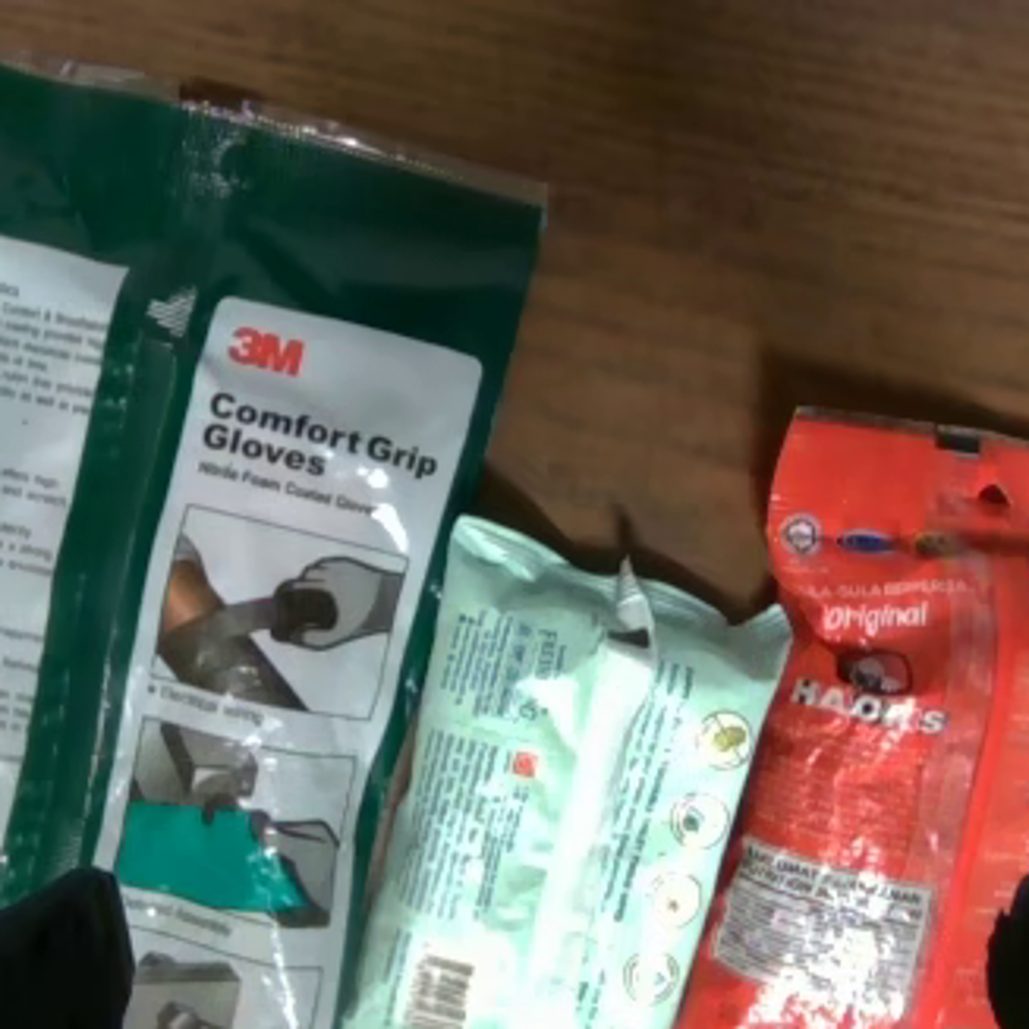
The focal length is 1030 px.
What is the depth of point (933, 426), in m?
0.239
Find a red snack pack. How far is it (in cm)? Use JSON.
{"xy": [983, 555], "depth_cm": 23.2}
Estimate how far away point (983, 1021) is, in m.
0.229
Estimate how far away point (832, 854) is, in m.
0.226
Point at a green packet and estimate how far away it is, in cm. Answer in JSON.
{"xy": [599, 687], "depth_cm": 22.5}
